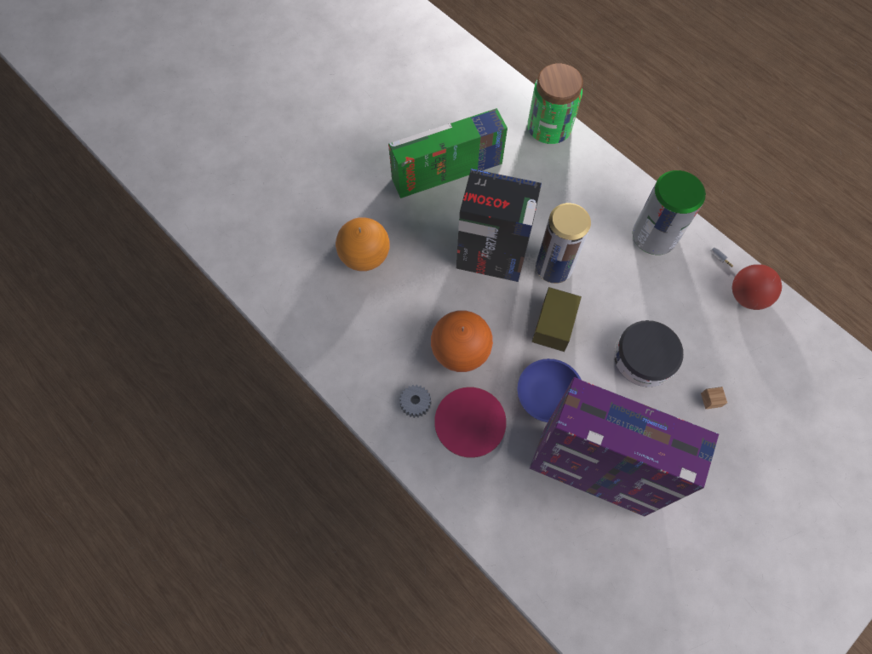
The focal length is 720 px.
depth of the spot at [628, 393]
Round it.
approx. 95 cm

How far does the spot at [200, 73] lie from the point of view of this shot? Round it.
approx. 115 cm

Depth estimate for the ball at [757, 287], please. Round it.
approx. 95 cm

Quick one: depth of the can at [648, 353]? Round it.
approx. 94 cm

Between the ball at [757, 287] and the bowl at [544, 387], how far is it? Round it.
approx. 31 cm

